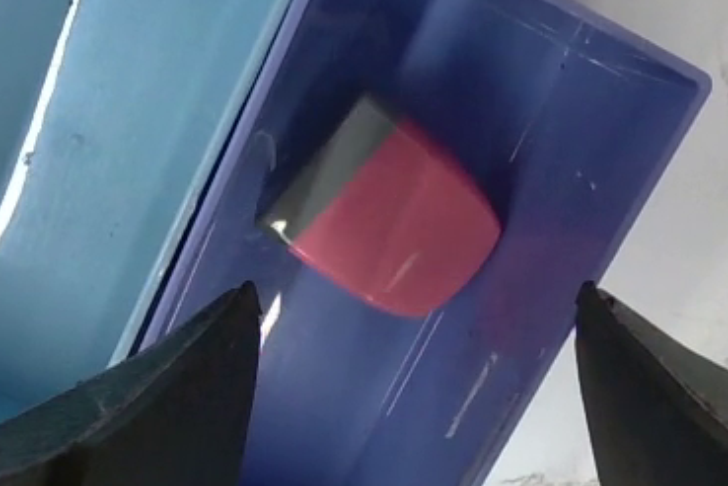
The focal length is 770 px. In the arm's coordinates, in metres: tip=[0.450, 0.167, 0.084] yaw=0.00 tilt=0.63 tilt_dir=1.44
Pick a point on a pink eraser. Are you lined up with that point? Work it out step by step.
Pink eraser: at (389, 218)
Spot straight below the gripper: (399, 244)
Error right in the picture ≈ -0.002 m
Error up in the picture ≈ 0.007 m
Picture right, in the arm's axes = (cos(yaw), sin(yaw)) = (cos(0.00), sin(0.00)) = (1.000, 0.000)
Picture up, in the arm's axes = (-sin(yaw), cos(yaw)) = (0.000, 1.000)
Move = error right × picture right + error up × picture up = -0.002 × (1.000, 0.000) + 0.007 × (0.000, 1.000) = (-0.002, 0.007) m
Target = tip + move = (0.450, 0.167) + (-0.002, 0.007) = (0.448, 0.174) m
Length of the move = √((-0.002)² + 0.007²) = 0.007 m
Lined up (within 0.02 m)? 0.007 < 0.02, so yes
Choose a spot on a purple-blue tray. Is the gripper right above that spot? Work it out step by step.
Purple-blue tray: at (567, 119)
Spot straight below the gripper: (399, 244)
Error right in the picture ≈ 0.042 m
Error up in the picture ≈ 0.029 m
Picture right, in the arm's axes = (cos(yaw), sin(yaw)) = (cos(0.00), sin(0.00)) = (1.000, 0.000)
Picture up, in the arm's axes = (-sin(yaw), cos(yaw)) = (0.000, 1.000)
Move = error right × picture right + error up × picture up = 0.042 × (1.000, 0.000) + 0.029 × (0.000, 1.000) = (0.042, 0.029) m
Target = tip + move = (0.450, 0.167) + (0.042, 0.029) = (0.492, 0.196) m
Length of the move = √(0.042² + 0.029²) = 0.051 m
Lined up (within 0.02 m)? 0.051 ≥ 0.02, so no
